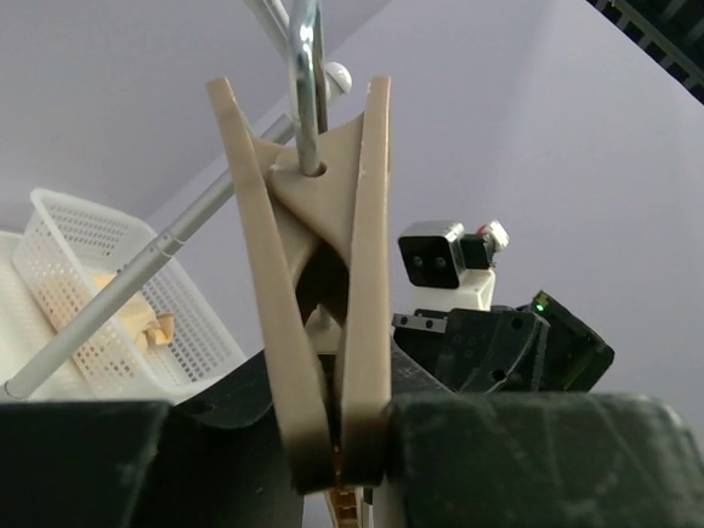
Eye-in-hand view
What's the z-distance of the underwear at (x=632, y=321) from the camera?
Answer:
Underwear not found.
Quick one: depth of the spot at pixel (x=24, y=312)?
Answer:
60.3 cm.
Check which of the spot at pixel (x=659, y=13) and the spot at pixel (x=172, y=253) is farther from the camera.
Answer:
The spot at pixel (x=659, y=13).
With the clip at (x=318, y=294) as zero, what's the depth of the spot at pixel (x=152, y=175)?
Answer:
72.2 cm.
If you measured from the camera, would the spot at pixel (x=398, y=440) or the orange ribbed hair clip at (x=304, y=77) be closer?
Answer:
Not in frame.
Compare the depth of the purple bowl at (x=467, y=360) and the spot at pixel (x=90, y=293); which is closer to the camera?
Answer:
Purple bowl not found.
